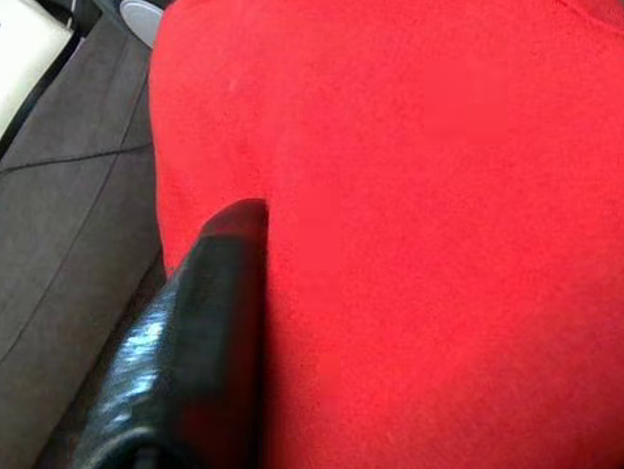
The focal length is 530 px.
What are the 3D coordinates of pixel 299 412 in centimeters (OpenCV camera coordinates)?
(-0.1, 2.0, 6.1)

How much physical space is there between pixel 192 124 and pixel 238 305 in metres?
0.072

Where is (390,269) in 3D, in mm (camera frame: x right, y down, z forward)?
(9, 4, 62)

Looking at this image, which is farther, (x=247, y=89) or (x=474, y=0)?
(x=247, y=89)

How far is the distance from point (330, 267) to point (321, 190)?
1.1 centimetres

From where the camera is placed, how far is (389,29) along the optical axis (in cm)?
7.9

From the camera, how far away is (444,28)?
0.241 feet

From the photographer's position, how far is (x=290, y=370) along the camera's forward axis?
0.208 ft

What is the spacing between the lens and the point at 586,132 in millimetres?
56

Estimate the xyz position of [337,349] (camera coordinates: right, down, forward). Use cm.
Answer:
(0.3, 1.3, 6.2)

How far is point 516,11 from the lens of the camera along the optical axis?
70mm

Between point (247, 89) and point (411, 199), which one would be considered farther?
point (247, 89)

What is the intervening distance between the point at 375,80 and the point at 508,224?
0.030m

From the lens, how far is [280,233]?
0.072 meters

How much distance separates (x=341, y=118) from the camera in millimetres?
75

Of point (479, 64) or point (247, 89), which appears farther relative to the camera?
point (247, 89)

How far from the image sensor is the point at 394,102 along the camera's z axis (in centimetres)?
7.1

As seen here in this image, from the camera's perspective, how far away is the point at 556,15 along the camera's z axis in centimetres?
6.9

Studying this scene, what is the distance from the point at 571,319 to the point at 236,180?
0.070 metres

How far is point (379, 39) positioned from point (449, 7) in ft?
0.038

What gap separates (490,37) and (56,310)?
2.910 ft
